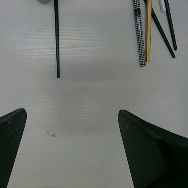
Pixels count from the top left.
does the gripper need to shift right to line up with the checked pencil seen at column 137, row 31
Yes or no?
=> Yes.
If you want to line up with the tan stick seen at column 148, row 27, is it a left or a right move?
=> Easy: right.
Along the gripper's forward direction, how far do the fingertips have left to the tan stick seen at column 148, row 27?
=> Approximately 16.5 centimeters.
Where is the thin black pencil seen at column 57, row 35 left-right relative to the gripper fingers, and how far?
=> My estimate is 2.9 centimeters to the left.
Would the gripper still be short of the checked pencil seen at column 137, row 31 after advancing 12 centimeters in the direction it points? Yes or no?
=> Yes.
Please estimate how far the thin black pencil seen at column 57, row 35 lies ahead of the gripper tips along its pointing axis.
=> Approximately 15.5 centimeters.
